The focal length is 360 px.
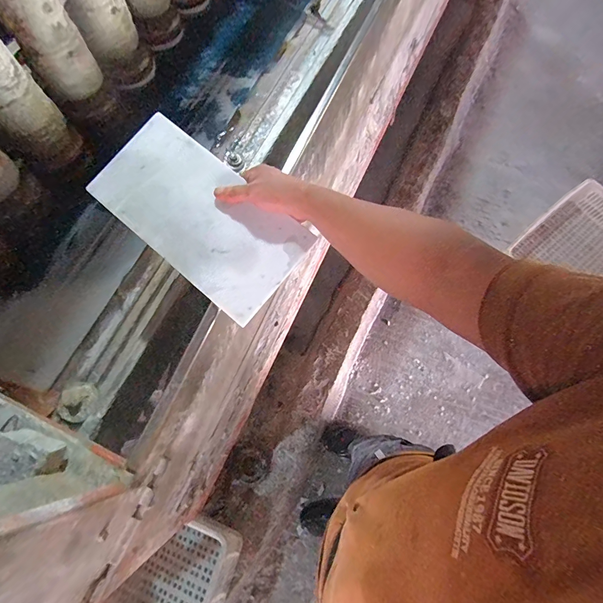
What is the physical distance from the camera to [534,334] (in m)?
0.260

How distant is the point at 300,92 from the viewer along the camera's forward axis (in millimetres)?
746

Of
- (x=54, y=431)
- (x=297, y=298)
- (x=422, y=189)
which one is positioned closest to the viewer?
(x=54, y=431)

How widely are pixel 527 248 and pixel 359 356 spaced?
876 millimetres

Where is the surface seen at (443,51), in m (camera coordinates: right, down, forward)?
(0.647, -1.140, 1.616)

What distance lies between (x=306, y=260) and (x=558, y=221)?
123.0 centimetres

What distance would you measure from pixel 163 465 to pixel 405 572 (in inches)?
13.48

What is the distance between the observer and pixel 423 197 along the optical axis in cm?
151.9

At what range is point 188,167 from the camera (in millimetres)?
519

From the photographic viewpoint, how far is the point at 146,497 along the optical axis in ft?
1.533

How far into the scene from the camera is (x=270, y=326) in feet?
2.818

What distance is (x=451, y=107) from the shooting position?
163.4 cm

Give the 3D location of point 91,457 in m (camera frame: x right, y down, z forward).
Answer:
(-0.254, 0.188, 0.430)

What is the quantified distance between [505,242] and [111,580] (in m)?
1.675

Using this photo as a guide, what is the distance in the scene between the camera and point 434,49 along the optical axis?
1584 mm

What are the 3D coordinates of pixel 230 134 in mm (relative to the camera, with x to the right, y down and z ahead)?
(-175, -409, 872)

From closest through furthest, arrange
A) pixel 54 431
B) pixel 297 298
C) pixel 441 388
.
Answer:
pixel 54 431
pixel 297 298
pixel 441 388

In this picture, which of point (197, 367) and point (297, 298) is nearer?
point (197, 367)

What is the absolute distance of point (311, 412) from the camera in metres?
1.197

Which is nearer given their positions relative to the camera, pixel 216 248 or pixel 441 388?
pixel 216 248

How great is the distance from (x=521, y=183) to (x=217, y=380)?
1679mm

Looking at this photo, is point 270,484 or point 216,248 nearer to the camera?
point 216,248

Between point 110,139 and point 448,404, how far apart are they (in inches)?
52.49
